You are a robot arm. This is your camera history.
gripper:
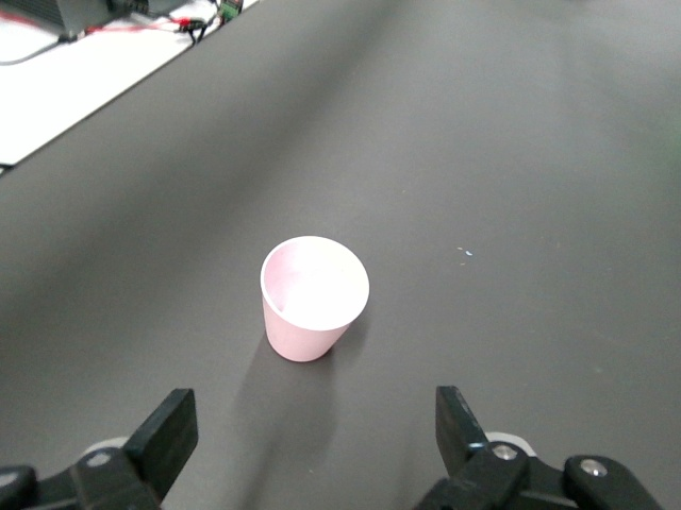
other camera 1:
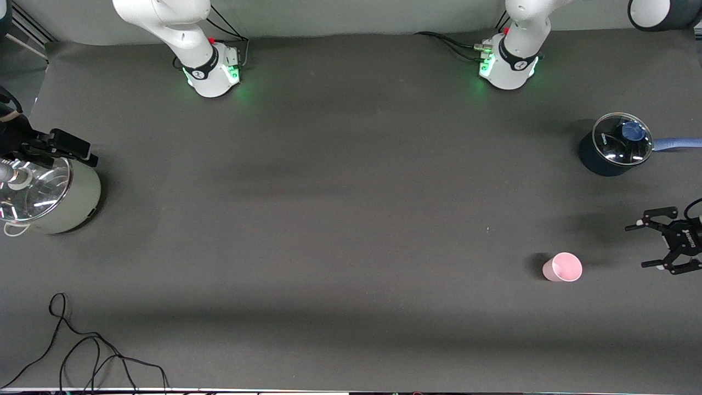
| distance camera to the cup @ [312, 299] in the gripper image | 0.346 m |
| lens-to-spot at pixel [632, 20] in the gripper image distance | 1.089 m |
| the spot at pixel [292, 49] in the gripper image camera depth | 0.618 m |
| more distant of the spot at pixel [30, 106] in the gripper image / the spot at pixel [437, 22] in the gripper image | the spot at pixel [437, 22] in the gripper image |
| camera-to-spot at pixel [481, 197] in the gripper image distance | 0.512 m |
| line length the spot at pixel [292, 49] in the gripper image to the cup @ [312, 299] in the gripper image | 0.447 m |
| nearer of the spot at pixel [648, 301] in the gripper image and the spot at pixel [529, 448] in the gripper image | the spot at pixel [529, 448] in the gripper image |
